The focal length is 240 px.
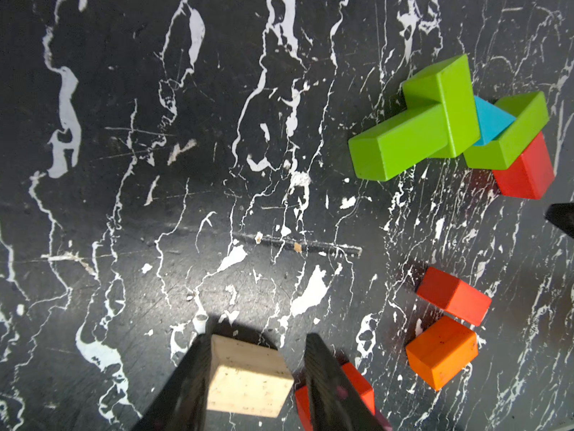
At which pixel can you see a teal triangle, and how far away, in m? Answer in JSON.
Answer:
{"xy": [492, 121], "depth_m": 0.202}

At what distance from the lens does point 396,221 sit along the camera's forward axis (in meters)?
0.22

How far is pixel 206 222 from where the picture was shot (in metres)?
0.15

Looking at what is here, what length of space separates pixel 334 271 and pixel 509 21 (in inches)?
10.12

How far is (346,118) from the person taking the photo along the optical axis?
0.595 ft

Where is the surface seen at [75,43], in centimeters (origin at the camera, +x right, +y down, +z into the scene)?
(-10.5, -8.0, 10.7)

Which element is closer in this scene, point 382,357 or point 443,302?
point 443,302

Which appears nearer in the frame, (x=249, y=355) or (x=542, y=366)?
(x=249, y=355)

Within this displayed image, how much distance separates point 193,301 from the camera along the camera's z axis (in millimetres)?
158

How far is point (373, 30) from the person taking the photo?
0.18 metres

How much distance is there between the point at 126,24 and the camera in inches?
4.49

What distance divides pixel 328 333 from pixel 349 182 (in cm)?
12.2

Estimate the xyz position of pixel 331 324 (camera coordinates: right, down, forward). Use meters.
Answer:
(0.037, 0.088, 0.215)

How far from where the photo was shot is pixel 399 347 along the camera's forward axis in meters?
0.26

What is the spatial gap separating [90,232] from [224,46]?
4.98 inches

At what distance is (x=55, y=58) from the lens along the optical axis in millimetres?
104

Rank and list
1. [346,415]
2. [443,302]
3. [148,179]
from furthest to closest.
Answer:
1. [443,302]
2. [148,179]
3. [346,415]

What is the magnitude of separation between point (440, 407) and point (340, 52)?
386 millimetres
